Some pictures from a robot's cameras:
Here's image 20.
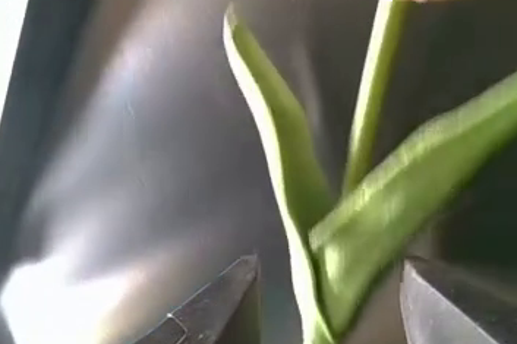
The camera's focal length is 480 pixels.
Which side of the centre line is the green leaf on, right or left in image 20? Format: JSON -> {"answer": "right"}
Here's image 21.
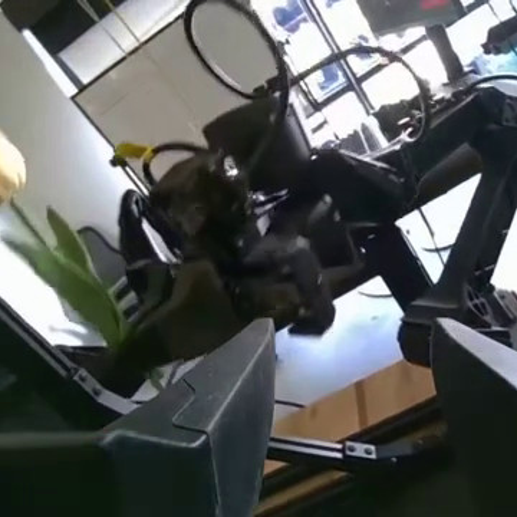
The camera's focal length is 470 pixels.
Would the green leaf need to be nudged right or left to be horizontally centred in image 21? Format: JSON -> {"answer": "right"}
